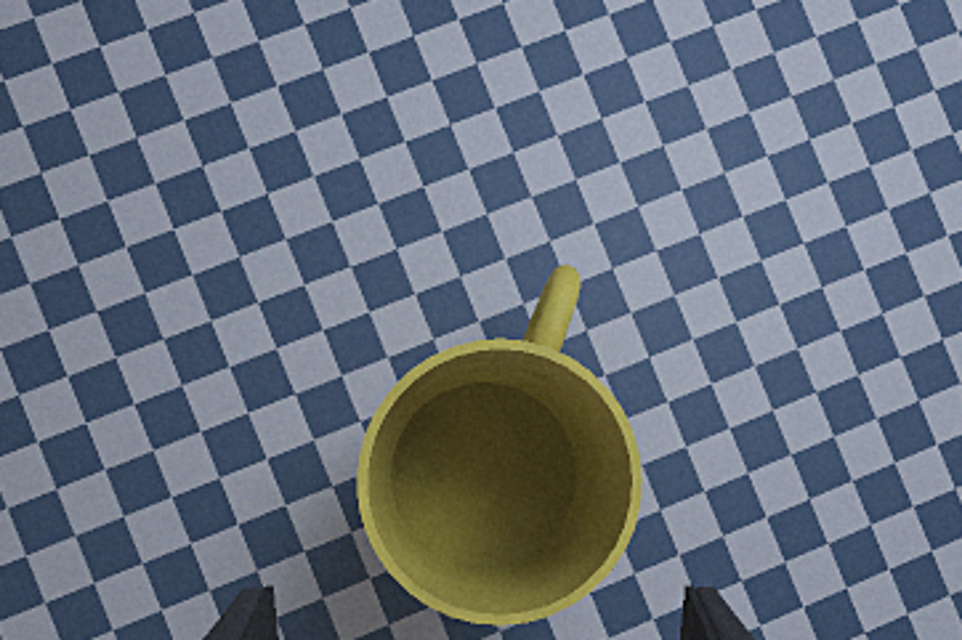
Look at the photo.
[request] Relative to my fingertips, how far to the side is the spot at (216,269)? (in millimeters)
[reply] left: 109mm
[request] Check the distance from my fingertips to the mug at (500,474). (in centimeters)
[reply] 19.7cm
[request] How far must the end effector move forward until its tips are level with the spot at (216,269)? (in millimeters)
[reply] 221mm
